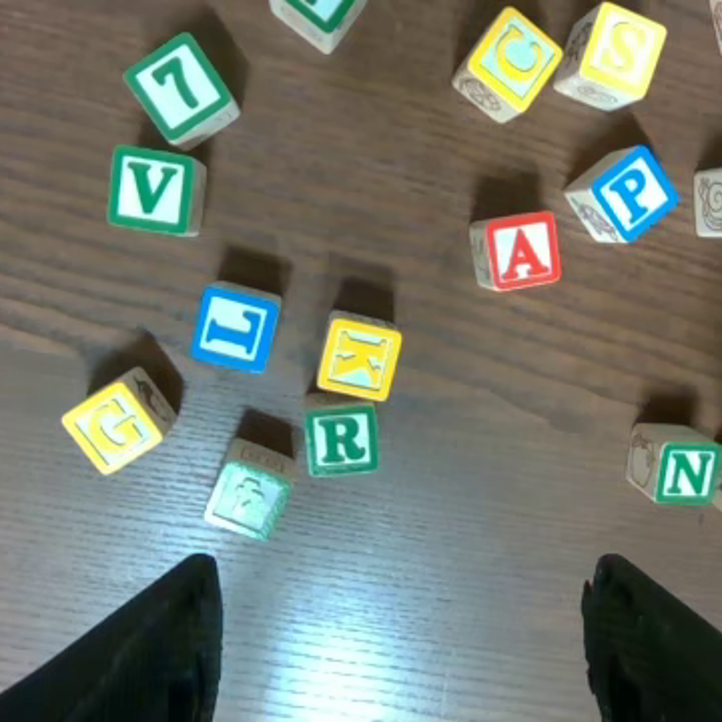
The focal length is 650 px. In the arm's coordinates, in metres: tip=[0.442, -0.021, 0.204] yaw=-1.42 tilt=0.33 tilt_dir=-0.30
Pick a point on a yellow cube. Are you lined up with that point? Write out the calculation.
Yellow cube: pixel (364, 339)
Spot straight below the gripper: (331, 374)
Offset right in the image ~ 0.013 m
Offset up in the image ~ 0.014 m
Image right, in the arm's axes = (cos(yaw), sin(yaw)) = (cos(-1.42), sin(-1.42)) = (0.150, -0.989)
Image up, in the arm's axes = (-sin(yaw), cos(yaw)) = (0.989, 0.150)
Move = offset right * image right + offset up * image up = 0.013 * (0.150, -0.989) + 0.014 * (0.989, 0.150) = (0.016, -0.011) m
Target = tip + move = (0.442, -0.021) + (0.016, -0.011) = (0.458, -0.032) m
Distance to move = sqrt(0.016**2 + (-0.011)**2) = 0.019 m
Lined up (within 0.02 m)? 0.019 < 0.02, so yes
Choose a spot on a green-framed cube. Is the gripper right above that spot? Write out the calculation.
Green-framed cube: pixel (159, 179)
Spot straight below the gripper: (331, 374)
Offset right in the image ~ -0.065 m
Offset up in the image ~ 0.077 m
Image right, in the arm's axes = (cos(yaw), sin(yaw)) = (cos(-1.42), sin(-1.42)) = (0.150, -0.989)
Image up, in the arm's axes = (-sin(yaw), cos(yaw)) = (0.989, 0.150)
Move = offset right * image right + offset up * image up = -0.065 * (0.150, -0.989) + 0.077 * (0.989, 0.150) = (0.066, 0.076) m
Target = tip + move = (0.442, -0.021) + (0.066, 0.076) = (0.508, 0.055) m
Distance to move = sqrt(0.066**2 + 0.076**2) = 0.101 m
Lined up (within 0.02 m)? 0.101 >= 0.02, so no
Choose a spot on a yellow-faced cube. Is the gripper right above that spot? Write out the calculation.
Yellow-faced cube: pixel (618, 39)
Spot straight below the gripper: (331, 374)
Offset right in the image ~ 0.115 m
Offset up in the image ~ 0.136 m
Image right, in the arm's axes = (cos(yaw), sin(yaw)) = (cos(-1.42), sin(-1.42)) = (0.150, -0.989)
Image up, in the arm's axes = (-sin(yaw), cos(yaw)) = (0.989, 0.150)
Move = offset right * image right + offset up * image up = 0.115 * (0.150, -0.989) + 0.136 * (0.989, 0.150) = (0.152, -0.093) m
Target = tip + move = (0.442, -0.021) + (0.152, -0.093) = (0.594, -0.114) m
Distance to move = sqrt(0.152**2 + (-0.093)**2) = 0.178 m
Lined up (within 0.02 m)? 0.178 >= 0.02, so no
